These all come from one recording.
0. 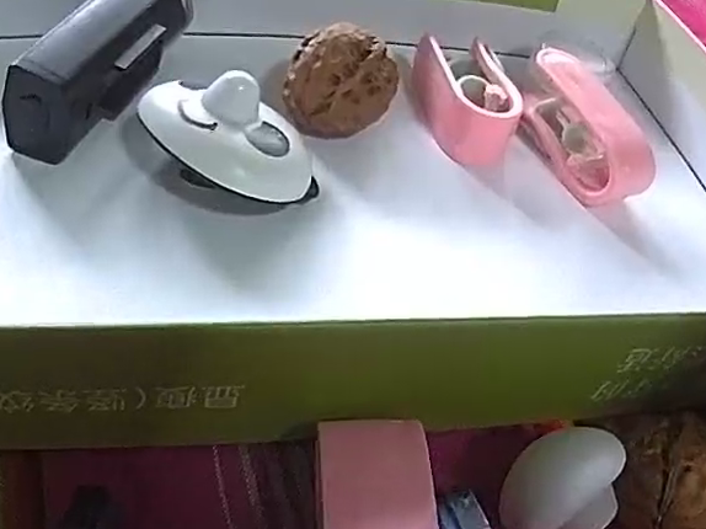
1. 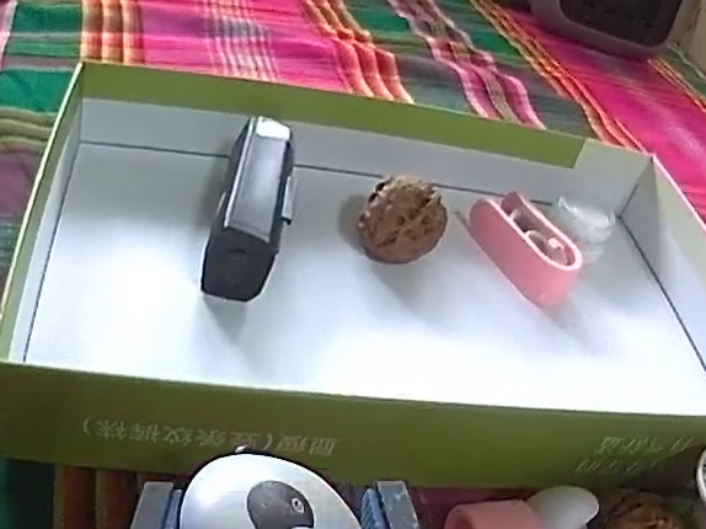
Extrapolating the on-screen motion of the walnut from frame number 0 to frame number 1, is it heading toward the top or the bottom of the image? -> the bottom
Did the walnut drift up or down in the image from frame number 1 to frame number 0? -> up
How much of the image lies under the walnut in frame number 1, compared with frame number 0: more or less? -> less
